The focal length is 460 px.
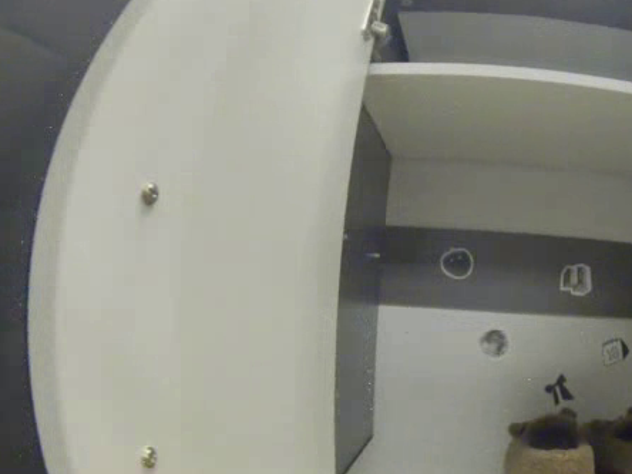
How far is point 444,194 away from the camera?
609 millimetres

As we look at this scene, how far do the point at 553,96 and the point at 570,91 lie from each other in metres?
0.02

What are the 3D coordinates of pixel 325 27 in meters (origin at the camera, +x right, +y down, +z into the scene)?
(-0.006, -0.177, 0.308)

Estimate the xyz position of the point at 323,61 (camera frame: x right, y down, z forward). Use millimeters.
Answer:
(-3, -146, 315)

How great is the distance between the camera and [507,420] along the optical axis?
0.51 meters

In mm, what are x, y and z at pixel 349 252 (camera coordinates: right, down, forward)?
(34, 18, 465)

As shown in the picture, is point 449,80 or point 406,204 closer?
point 449,80

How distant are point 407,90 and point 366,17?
0.10 m

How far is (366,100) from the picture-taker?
1.539 feet

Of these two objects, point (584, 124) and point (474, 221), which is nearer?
point (584, 124)

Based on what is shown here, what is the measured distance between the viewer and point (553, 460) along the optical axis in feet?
0.96

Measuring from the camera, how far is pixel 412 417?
0.55 meters

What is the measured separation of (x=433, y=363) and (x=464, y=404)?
7.7cm

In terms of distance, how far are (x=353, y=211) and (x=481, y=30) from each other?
33.3cm

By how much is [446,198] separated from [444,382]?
285mm

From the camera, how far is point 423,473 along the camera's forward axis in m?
0.44

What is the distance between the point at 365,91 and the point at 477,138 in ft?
0.54

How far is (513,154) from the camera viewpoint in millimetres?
540

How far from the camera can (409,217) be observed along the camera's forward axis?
2.026ft

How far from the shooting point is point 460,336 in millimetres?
557
